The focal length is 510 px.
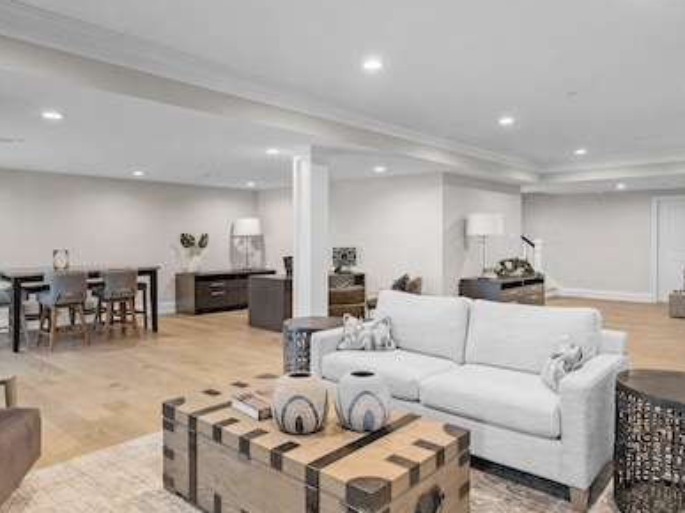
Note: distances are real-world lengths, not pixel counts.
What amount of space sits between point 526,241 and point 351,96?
696 centimetres

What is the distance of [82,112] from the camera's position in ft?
12.3

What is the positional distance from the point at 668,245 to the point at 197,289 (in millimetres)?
8717

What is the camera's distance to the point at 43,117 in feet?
13.0

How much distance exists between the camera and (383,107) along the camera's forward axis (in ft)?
16.2

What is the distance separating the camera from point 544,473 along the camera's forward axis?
2.57 metres

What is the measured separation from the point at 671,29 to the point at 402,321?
249cm

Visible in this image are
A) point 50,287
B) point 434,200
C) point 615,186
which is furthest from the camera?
point 615,186

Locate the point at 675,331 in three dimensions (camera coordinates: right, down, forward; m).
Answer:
(4.48, 1.01, 7.29)

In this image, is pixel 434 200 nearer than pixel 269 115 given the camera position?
No

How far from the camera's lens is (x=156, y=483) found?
2640mm

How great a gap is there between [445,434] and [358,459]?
450mm

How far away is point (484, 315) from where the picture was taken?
11.1 ft

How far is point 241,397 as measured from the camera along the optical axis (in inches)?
98.5

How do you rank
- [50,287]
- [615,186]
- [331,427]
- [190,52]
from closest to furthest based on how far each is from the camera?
[331,427]
[190,52]
[50,287]
[615,186]

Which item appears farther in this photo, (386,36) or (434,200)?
(434,200)

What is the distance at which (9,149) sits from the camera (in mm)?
5455

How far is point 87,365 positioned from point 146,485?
2.87 meters

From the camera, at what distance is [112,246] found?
27.3 feet

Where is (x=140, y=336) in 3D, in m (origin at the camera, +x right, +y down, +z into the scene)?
(-2.66, 1.05, 6.54)

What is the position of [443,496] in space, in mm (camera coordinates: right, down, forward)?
(388, 941, 2068)

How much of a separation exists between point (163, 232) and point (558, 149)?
259 inches

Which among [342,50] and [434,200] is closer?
[342,50]
